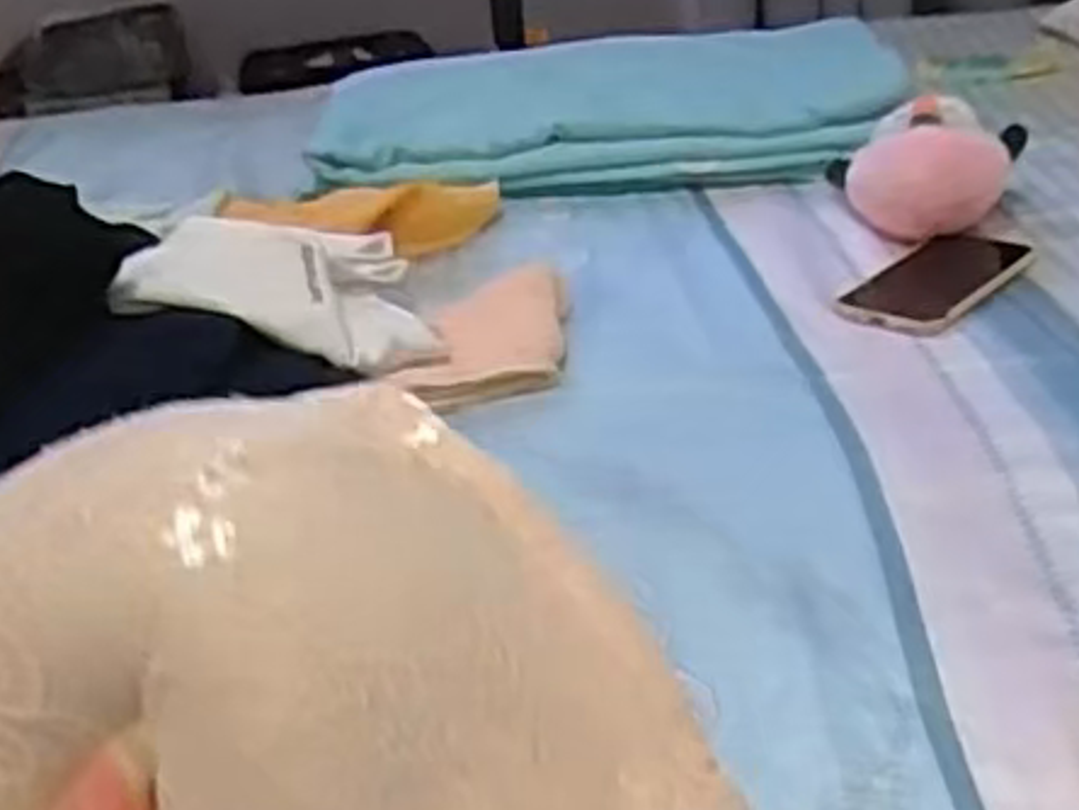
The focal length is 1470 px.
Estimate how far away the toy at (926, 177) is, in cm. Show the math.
Edges: (885, 237), (1015, 123)
Physical size ≈ 12.6 cm
Size in pixels = √((1015 - 885)² + (237 - 123)²) = 173 px
Depth = focal length · physical size / size in pixels = 1470 · 12.6 / 173 = 107.1 cm
